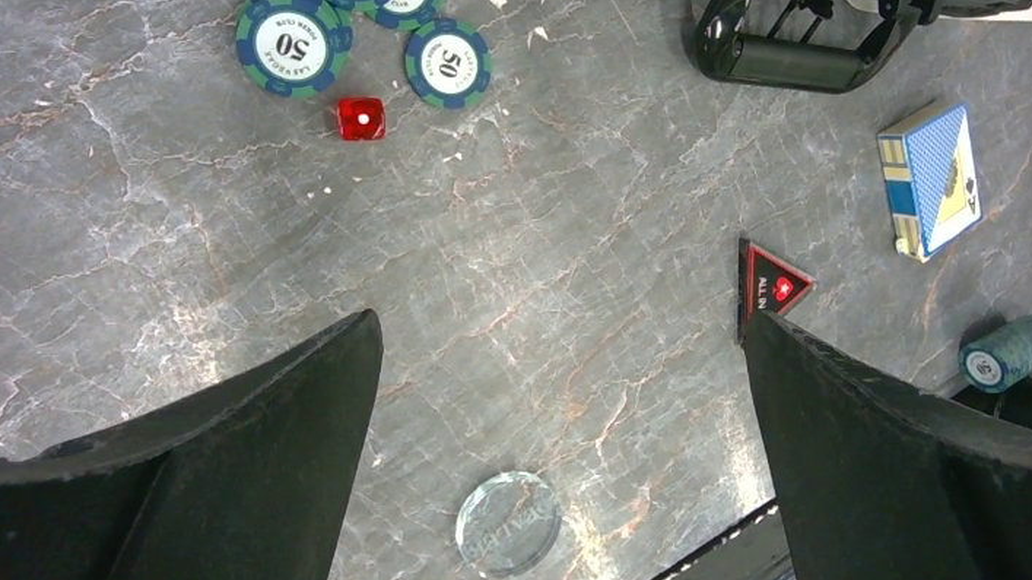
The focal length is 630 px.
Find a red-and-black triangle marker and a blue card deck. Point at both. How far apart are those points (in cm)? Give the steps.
Red-and-black triangle marker: at (771, 288), depth ≈ 38.9 cm
Blue card deck: at (932, 178), depth ≈ 41.8 cm
Gap in the image plane ≈ 13.7 cm
Depth gap = 41.8 − 38.9 = 2.9 cm
Straight-line distance = √(gap in the image plane² + depth gap²) = √(13.7² + 2.9²) = 14.0 cm
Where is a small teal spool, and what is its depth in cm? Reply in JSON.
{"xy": [1007, 354], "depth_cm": 47.3}
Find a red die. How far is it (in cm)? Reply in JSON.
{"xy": [361, 117], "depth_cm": 26.1}
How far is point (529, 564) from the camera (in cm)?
35.0
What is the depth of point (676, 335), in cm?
37.2
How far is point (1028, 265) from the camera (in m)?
0.522
